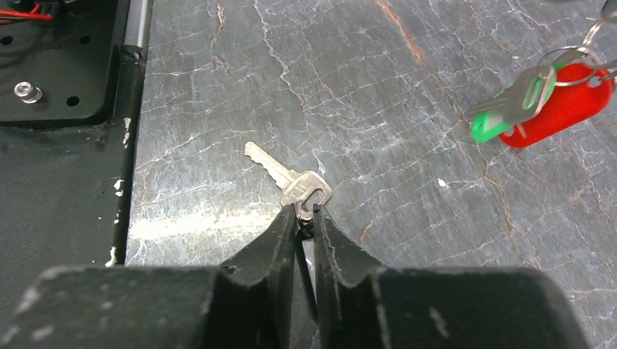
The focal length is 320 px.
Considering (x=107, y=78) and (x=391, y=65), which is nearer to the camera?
(x=107, y=78)

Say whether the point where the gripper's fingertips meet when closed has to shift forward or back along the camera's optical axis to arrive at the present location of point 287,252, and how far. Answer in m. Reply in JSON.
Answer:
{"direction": "back", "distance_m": 0.056}

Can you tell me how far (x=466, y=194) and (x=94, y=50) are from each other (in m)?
0.22

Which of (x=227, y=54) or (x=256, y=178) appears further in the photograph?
(x=227, y=54)

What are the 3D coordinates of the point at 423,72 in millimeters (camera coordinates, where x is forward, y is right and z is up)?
(192, 71, 63)

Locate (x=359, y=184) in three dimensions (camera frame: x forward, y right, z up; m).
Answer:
(0.164, 0.027, -0.005)

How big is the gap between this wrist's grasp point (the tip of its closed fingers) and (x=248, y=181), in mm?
34

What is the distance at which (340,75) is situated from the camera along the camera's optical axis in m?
0.19

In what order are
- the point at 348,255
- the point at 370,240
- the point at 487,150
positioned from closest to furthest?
the point at 348,255
the point at 370,240
the point at 487,150

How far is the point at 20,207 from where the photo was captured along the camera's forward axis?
14.7cm

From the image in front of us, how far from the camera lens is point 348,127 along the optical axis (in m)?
0.17

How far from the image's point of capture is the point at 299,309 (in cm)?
14.2

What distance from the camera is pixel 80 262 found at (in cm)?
14.2

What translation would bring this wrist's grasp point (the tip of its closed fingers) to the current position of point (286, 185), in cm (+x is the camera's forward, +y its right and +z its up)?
(1.1, -0.9, 1.2)

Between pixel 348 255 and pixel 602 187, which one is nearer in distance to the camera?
pixel 348 255

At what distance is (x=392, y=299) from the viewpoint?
31mm

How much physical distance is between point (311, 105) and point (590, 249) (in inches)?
6.42

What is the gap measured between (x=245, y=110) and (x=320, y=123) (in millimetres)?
42

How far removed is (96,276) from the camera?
3.3cm

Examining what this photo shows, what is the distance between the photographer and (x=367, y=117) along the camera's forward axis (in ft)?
0.58

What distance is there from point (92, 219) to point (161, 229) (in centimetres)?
3.3

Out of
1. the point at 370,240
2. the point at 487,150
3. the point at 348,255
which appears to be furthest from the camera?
the point at 487,150

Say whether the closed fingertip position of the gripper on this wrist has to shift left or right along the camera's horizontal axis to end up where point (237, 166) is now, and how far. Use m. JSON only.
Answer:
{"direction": "left", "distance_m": 0.034}

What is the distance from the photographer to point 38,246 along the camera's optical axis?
14.2 cm

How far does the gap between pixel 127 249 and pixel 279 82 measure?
0.12 meters

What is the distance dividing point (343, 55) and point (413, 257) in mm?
123

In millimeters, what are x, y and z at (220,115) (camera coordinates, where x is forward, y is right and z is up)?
(173, -48, 33)
